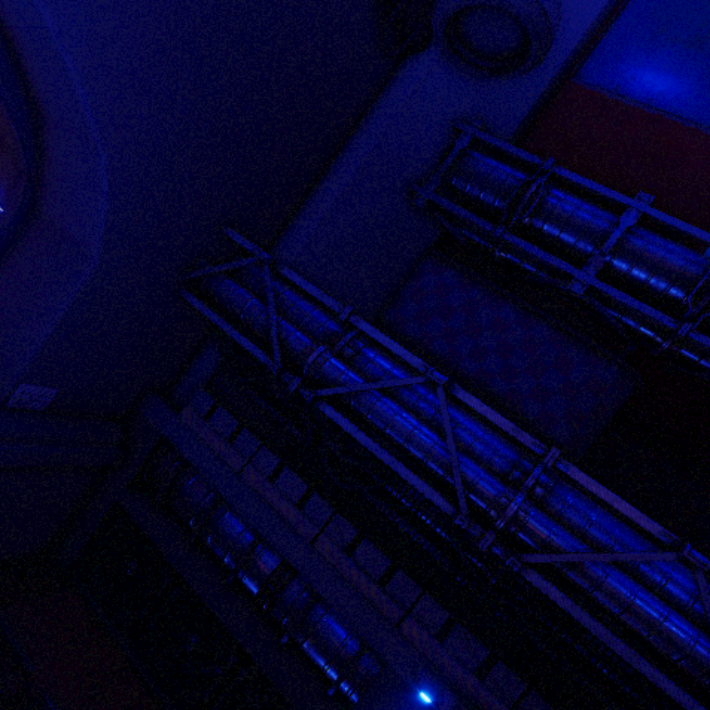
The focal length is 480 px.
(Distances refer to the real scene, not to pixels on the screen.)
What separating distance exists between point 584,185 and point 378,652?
12.5 metres

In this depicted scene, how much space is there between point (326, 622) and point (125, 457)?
7.03 m

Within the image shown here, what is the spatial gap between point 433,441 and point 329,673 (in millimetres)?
6166

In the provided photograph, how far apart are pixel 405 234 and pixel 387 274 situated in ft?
4.33

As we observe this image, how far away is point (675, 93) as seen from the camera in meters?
15.1

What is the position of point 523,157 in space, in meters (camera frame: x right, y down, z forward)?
(4.61, -5.43, 13.55)

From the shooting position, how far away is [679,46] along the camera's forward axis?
15302mm

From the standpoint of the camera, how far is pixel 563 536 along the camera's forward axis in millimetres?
8471

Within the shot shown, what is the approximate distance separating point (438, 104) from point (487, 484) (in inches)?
430

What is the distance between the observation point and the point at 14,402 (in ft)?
33.1

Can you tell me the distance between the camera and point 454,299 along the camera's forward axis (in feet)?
48.4

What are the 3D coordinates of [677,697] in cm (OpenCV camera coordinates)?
(507, 540, 752)

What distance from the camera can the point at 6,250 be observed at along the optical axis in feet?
35.3

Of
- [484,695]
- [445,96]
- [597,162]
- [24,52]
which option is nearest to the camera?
[24,52]

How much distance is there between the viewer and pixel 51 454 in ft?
35.4

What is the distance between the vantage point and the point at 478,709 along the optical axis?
9325 mm

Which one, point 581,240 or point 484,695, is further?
point 581,240

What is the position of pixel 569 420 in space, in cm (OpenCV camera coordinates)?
(585, 182, 1325)

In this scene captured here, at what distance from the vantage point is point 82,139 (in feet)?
29.5

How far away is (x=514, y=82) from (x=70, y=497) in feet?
57.6

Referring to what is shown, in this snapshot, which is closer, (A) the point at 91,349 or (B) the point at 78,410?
(A) the point at 91,349

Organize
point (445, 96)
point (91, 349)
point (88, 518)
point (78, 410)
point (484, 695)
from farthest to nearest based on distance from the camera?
1. point (445, 96)
2. point (88, 518)
3. point (78, 410)
4. point (91, 349)
5. point (484, 695)
